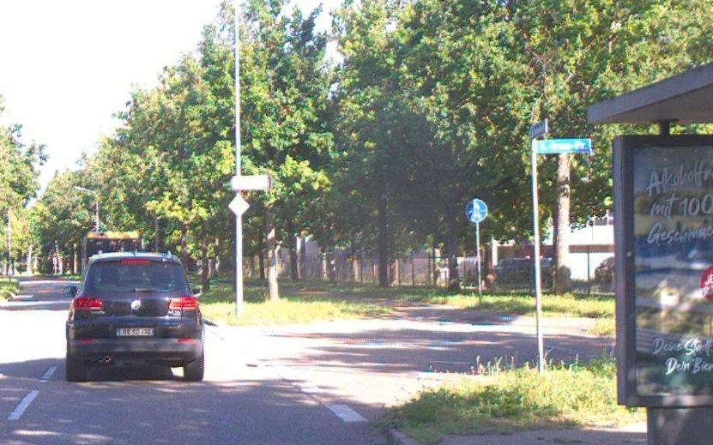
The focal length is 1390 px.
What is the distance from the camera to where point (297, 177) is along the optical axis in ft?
152

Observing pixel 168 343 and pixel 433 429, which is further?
pixel 168 343

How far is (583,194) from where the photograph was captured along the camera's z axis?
4711cm

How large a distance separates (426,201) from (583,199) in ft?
30.4

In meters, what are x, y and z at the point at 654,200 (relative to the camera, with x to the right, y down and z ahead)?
(2.12, -0.15, 10.31)

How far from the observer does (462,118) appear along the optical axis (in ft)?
128

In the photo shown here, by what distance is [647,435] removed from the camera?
1197 centimetres

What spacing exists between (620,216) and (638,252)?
36 cm

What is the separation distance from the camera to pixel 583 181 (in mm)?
49597

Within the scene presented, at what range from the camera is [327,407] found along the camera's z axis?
15.0 m

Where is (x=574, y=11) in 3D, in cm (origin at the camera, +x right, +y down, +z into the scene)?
(575, -535, 3818)

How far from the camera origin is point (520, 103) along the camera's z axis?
38.2m

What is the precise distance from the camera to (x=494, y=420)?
12857mm

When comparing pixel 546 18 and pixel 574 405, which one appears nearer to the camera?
pixel 574 405

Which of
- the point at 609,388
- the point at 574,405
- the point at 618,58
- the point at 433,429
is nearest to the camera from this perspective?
the point at 433,429

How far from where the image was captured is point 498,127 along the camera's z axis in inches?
1563

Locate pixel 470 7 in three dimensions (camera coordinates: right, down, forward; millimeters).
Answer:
(3206, -5858, 40438)

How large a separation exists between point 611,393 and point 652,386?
12.6 ft

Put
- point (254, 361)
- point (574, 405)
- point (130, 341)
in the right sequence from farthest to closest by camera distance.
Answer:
point (254, 361), point (130, 341), point (574, 405)

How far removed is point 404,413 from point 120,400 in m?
3.66

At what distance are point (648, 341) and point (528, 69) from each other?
2880cm

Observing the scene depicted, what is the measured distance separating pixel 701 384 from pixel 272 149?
34.3 meters

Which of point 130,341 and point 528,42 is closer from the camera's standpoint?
point 130,341
